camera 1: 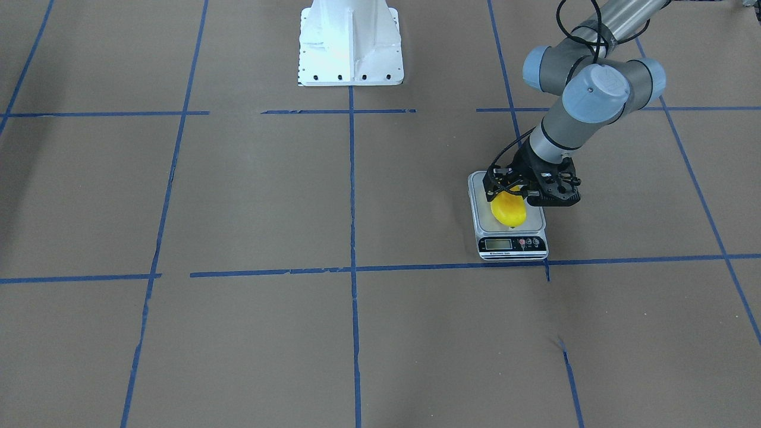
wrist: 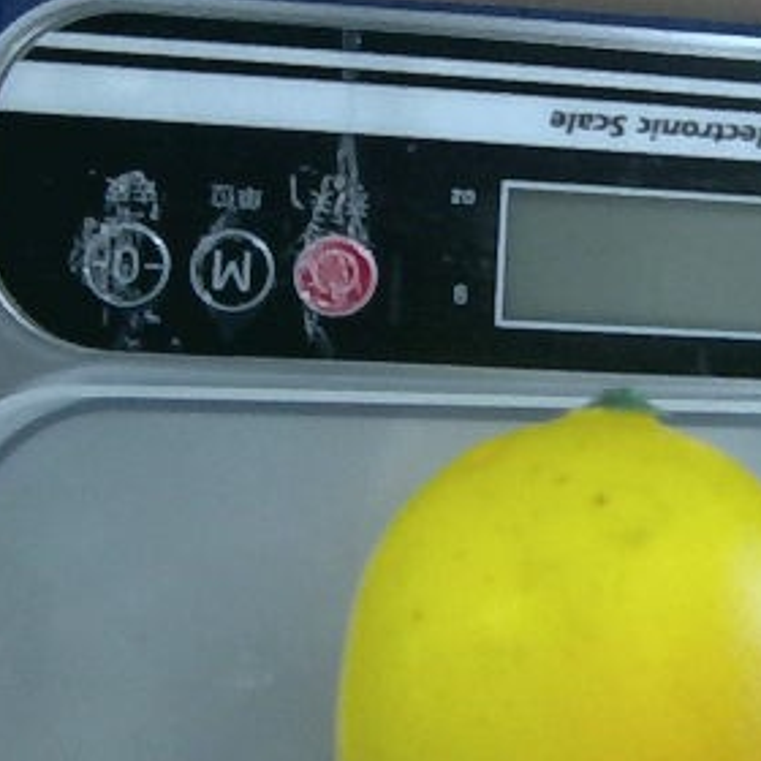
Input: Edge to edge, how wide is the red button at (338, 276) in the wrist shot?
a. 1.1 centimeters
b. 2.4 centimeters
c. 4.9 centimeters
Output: a
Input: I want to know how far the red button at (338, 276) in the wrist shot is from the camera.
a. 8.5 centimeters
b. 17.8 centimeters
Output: b
